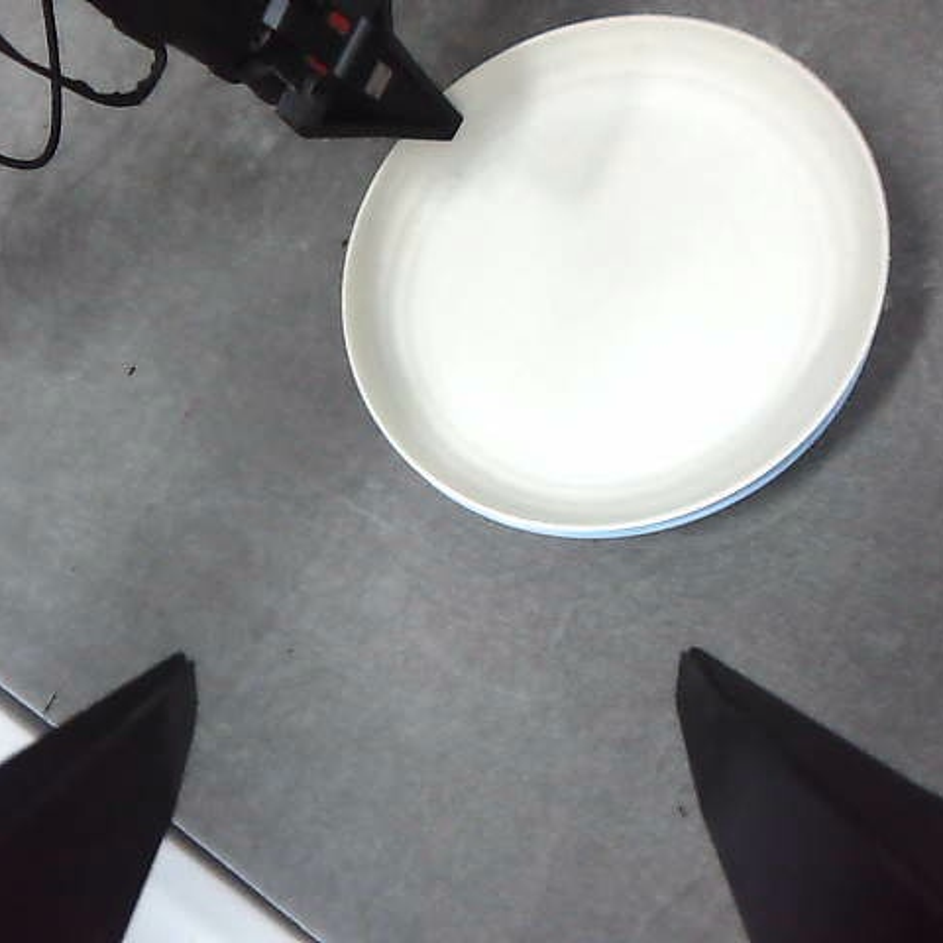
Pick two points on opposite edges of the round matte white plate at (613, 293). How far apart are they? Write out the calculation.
Physical size ≈ 21.1 cm
Opposite edges: (344, 276), (885, 276)
Apparent size = 885 - 344 = 541 px
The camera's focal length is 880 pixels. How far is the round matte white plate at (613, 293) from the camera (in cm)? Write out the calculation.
Distance = focal length * physical size / apparent size = 880 * 21.1 / 541 = 34.3 cm
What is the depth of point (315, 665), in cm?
35.9
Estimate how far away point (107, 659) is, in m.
0.387
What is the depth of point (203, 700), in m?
0.368
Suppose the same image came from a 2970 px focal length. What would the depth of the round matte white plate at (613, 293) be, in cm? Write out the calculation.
Distance = focal length * physical size / apparent size = 2970 * 21.1 / 541 = 115.8 cm
